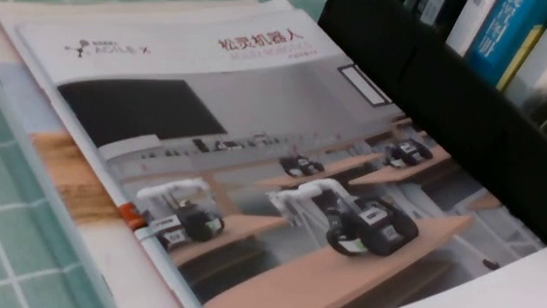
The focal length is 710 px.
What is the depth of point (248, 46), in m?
0.481
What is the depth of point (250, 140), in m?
0.412
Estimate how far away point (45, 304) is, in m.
0.334
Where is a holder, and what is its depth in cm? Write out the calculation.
Position in the image: (462, 105)
Edges: (440, 144), (493, 87)
Span in pixels = sqrt((493 - 440)^2 + (144 - 87)^2) = 78 px
Physical span: about 5.1 cm
Distance = focal length * physical span / span in pixels = 710 * 5.1 / 78 = 46.4 cm
